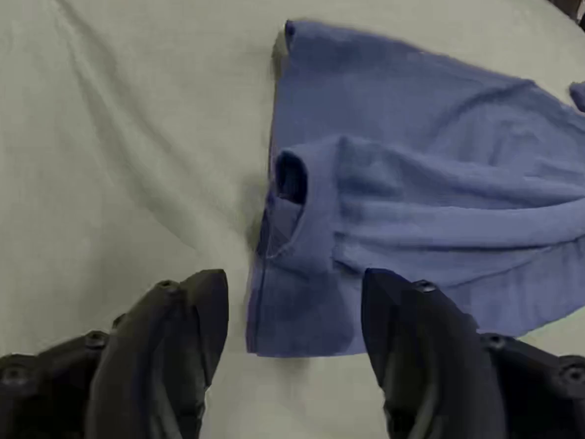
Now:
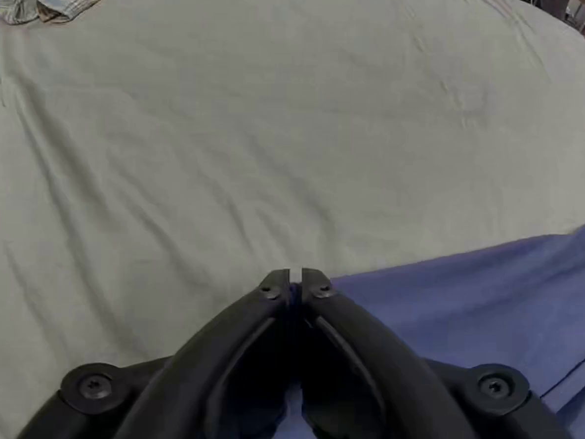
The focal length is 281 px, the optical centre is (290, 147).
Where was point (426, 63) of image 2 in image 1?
[432, 13]
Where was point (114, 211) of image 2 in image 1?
[145, 87]
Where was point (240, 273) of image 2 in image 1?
[264, 141]
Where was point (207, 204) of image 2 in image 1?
[236, 84]
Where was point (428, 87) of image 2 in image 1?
[433, 30]
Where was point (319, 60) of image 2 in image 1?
out of view
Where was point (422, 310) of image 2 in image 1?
[427, 189]
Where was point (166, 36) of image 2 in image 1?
out of view
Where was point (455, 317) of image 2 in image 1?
[456, 204]
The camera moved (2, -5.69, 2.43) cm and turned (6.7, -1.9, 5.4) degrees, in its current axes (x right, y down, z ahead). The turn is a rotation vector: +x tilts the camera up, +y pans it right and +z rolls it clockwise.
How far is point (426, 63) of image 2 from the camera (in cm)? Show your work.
Match in image 1: (432, 13)
Lens distortion: too large to triangulate
Estimated depth ~ 30.8 cm
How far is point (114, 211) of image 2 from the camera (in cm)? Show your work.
Match in image 1: (145, 87)
Lens distortion: too large to triangulate
Estimated depth ~ 17.0 cm
